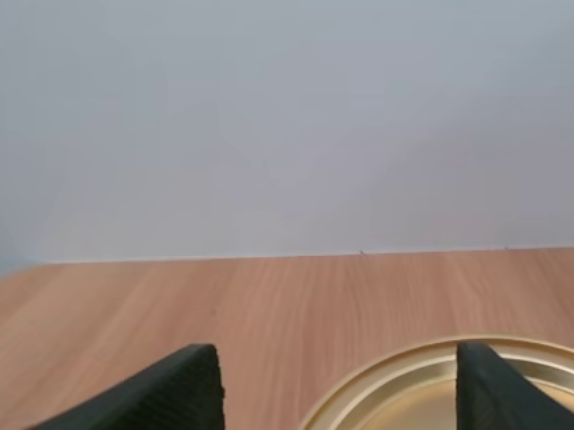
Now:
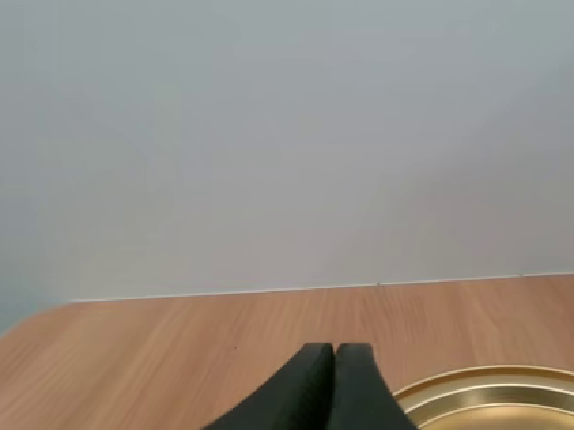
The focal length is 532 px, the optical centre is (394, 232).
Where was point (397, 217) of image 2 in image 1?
[382, 184]
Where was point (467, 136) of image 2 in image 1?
[455, 103]
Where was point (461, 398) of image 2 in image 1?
[443, 367]
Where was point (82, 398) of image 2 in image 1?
[55, 360]
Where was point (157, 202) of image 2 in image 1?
[134, 162]
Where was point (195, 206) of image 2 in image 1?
[173, 167]
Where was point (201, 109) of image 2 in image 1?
[181, 66]
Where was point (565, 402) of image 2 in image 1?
[545, 373]
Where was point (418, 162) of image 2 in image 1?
[404, 129]
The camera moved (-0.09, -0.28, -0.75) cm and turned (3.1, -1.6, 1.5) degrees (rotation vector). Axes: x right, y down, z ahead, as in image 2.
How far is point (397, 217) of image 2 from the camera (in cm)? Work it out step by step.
Same point in image 1: (382, 184)
Lens distortion: small
With the camera's turn undone = (382, 184) rotated by (-3.1, 1.6, -1.5) degrees = (396, 213)
Parallax in y = 213 - 217 = -4 px, too small to triangulate
Depth: about 48.9 cm
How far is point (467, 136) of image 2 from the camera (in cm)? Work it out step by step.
Same point in image 1: (455, 103)
Lens distortion: small
With the camera's turn undone = (455, 103) rotated by (-3.1, 1.6, -1.5) degrees = (466, 131)
Parallax in y = 131 - 136 = -5 px, too small to triangulate
Depth: about 45.9 cm
